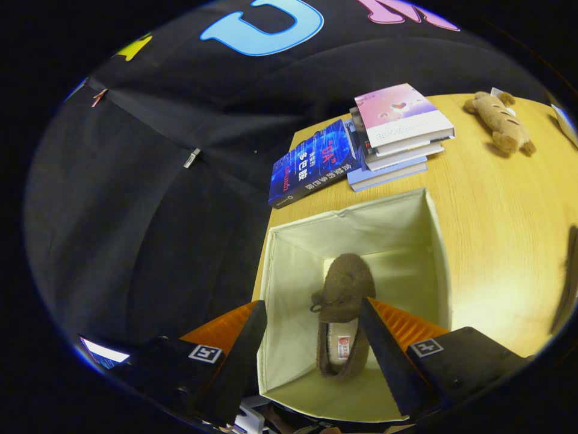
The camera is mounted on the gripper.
1. Report the point-to-point distance between the spot at (240, 232) and the books at (397, 135). (Unit: mm) Roughly is fine.
863 mm
2. depth of the spot at (455, 120)
(Unit: mm) Roughly is fine.
286 mm
3. Kindly provide the distance between the spot at (312, 195) and the box at (296, 283). (Unit: mm) Roughly is fine.
258 mm
4. How much distance separates the camera from the books at (397, 135), in mm? Roughly is fine.
270 mm
5. Let me know the depth of the box at (296, 283). (Unit: mm) Roughly is fine.
271 mm
